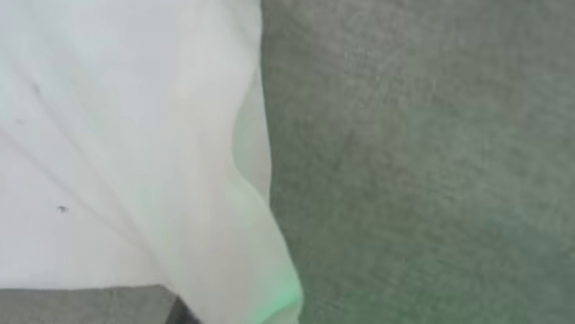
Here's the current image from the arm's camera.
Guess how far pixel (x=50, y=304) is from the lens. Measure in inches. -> roughly 5.1 inches
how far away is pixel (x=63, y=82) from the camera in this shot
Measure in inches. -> roughly 4.9 inches
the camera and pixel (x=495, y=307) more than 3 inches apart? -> yep
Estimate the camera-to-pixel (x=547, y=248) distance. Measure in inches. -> roughly 4.6 inches
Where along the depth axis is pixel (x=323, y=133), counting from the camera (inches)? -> roughly 4.9 inches
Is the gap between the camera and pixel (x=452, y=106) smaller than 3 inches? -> nope
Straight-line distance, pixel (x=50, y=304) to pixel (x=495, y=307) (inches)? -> roughly 4.8 inches
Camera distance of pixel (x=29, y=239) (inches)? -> roughly 5.1 inches
